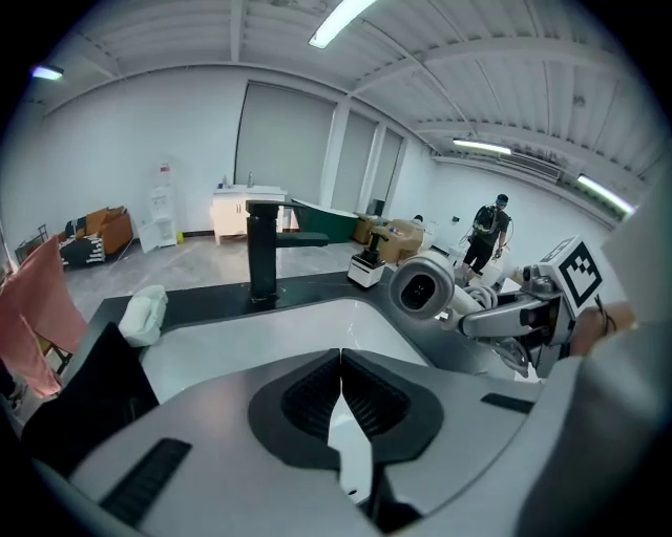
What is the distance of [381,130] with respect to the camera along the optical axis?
8.638 ft

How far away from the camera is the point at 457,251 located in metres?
3.163

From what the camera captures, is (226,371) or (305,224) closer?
(226,371)

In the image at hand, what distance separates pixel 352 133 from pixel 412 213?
264.3 centimetres

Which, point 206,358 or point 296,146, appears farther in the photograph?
point 296,146

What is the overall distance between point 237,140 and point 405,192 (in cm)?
380.6

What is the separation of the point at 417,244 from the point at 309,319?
286.7cm

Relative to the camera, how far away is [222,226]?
185.8 cm

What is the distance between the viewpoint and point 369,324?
1.029 ft

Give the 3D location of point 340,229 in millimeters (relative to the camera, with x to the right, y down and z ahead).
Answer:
(28, -721, 2678)

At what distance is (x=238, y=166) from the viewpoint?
2002 millimetres

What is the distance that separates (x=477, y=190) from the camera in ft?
9.685

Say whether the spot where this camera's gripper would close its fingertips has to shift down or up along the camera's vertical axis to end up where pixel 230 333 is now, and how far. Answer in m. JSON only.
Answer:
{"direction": "down", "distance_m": 0.050}

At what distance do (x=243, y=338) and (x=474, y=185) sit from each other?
5.050 metres

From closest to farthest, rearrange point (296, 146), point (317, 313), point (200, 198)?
point (317, 313)
point (200, 198)
point (296, 146)

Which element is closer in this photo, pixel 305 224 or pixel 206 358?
pixel 206 358

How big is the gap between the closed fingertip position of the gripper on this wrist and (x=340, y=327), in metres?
0.192

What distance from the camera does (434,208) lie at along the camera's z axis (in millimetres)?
4012

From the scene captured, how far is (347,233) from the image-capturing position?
9.285 ft

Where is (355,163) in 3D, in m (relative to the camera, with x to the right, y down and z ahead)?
(0.339, -2.252, 2.925)

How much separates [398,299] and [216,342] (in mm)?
277

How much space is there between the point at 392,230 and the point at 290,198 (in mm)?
1927

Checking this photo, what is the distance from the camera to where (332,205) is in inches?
124.35

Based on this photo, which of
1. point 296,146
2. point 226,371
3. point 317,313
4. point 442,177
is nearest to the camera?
point 226,371

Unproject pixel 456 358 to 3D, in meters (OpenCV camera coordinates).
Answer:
(0.236, 0.176, 0.253)

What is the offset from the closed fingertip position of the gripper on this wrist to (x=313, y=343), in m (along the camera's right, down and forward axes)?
(-0.051, 0.070, 0.143)

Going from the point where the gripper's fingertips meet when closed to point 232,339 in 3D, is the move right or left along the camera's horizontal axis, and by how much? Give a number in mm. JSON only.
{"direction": "left", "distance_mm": 180}
